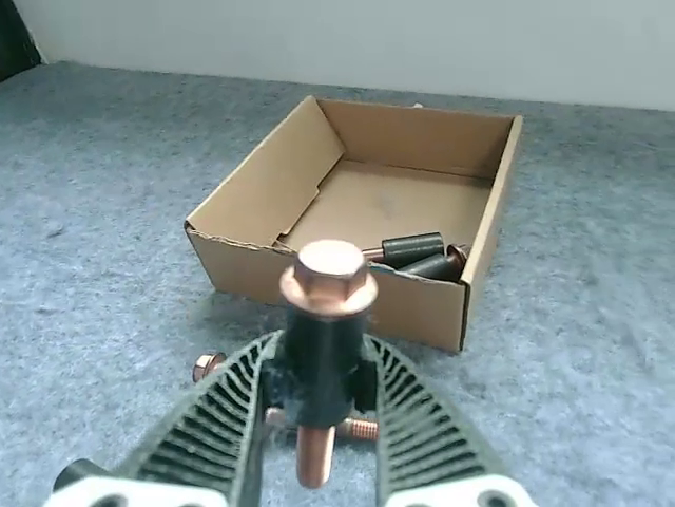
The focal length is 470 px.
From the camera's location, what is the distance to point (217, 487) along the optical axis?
0.08 meters

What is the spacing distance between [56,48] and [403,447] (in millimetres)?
736

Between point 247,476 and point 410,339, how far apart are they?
0.17m

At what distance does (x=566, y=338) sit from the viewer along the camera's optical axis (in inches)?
9.24

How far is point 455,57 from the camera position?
0.42 metres

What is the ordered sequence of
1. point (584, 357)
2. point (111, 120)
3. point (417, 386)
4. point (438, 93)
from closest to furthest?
point (417, 386) < point (584, 357) < point (438, 93) < point (111, 120)

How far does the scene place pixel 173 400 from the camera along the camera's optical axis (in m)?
0.23

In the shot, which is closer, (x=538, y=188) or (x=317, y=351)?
(x=317, y=351)

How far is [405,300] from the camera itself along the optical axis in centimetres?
22.2

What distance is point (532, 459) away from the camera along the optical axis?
0.19 meters

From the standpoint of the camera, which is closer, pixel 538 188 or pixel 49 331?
pixel 49 331

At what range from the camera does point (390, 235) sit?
11.99 inches

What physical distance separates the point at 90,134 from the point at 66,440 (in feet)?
1.13

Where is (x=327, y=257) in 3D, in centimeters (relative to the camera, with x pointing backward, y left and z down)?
(-10.1, 0.5, 0.1)

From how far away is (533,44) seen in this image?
39.1cm

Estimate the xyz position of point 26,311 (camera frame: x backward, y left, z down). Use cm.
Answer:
(-29.4, 19.9, 3.5)

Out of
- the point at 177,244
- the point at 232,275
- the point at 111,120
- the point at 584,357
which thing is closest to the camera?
the point at 584,357

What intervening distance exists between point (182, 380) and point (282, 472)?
7.4 centimetres

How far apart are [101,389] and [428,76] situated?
36.7cm

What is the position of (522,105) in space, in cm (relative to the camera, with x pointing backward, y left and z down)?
(-41.5, -15.0, -12.9)

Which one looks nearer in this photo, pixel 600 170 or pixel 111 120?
pixel 600 170

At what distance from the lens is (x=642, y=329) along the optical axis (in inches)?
9.22

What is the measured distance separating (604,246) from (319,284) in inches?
9.37
